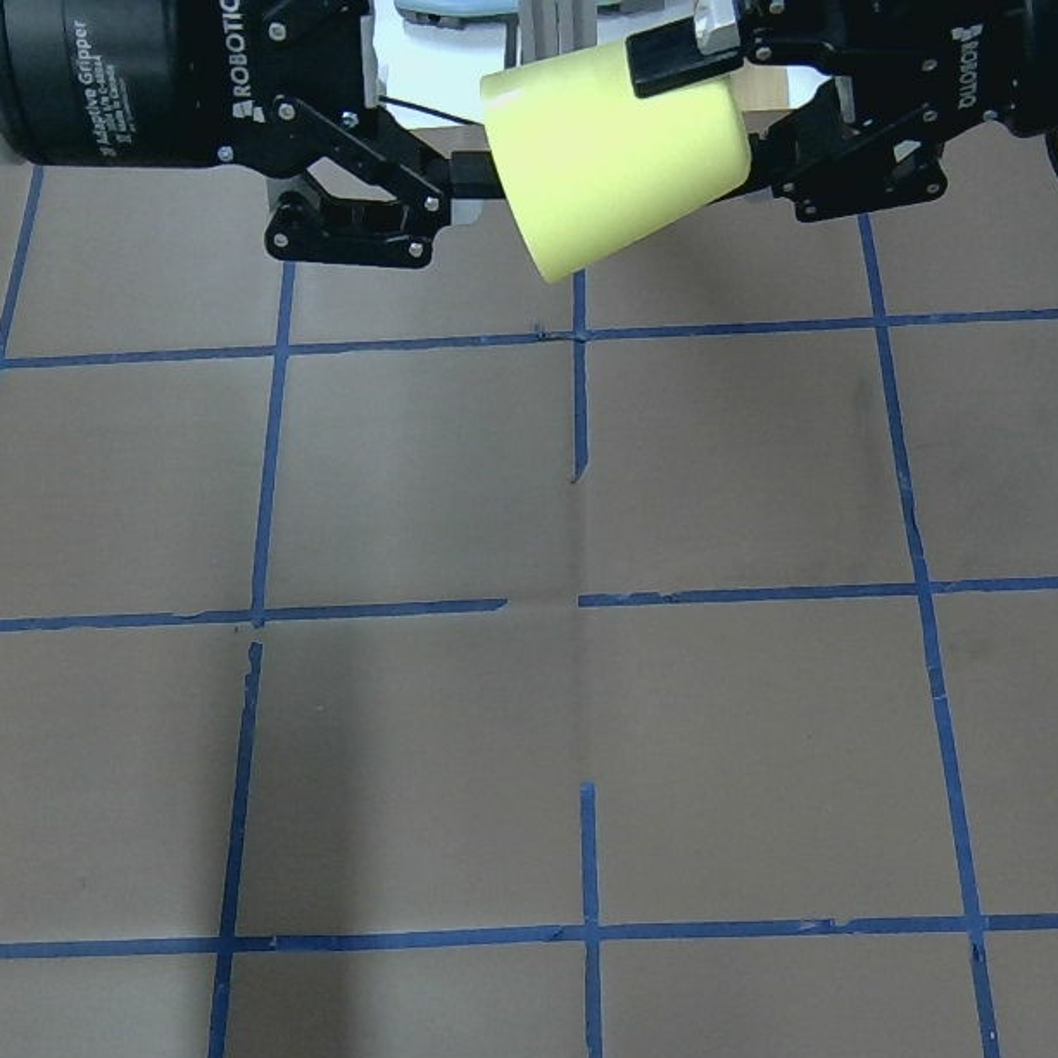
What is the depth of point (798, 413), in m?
0.942
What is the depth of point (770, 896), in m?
0.791
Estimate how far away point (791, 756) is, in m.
0.830
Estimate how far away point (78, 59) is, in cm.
35.3
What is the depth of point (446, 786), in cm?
83.1
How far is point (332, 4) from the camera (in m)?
0.364
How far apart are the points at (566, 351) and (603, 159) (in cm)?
56.5
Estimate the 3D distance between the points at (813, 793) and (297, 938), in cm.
35.8
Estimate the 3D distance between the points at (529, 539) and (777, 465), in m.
0.198
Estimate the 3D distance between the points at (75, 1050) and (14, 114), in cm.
60.6
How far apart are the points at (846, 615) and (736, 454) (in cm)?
15.6
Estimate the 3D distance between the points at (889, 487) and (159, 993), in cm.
62.5
